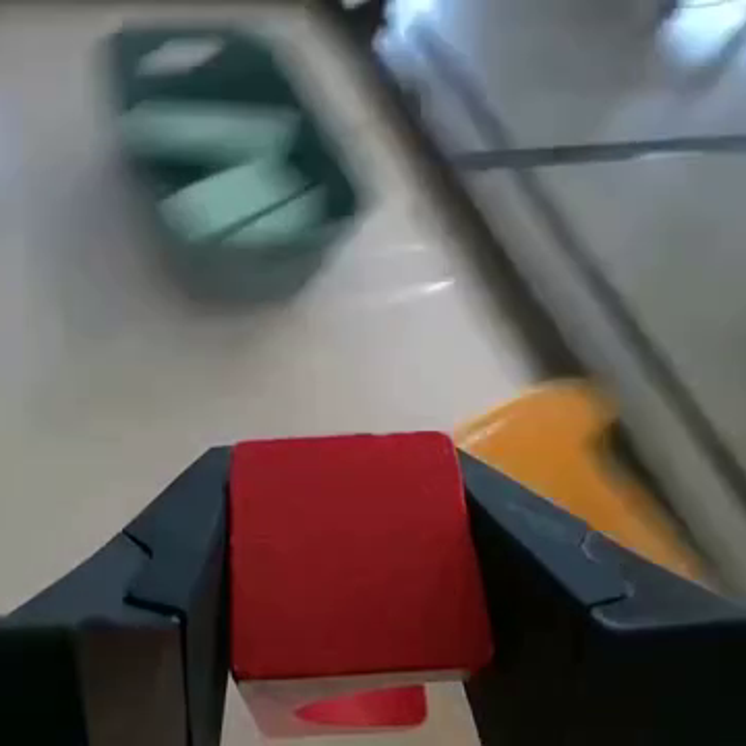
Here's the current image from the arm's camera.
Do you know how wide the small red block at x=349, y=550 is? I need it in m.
0.029 meters
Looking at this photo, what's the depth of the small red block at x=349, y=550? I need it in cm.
7.9 centimeters
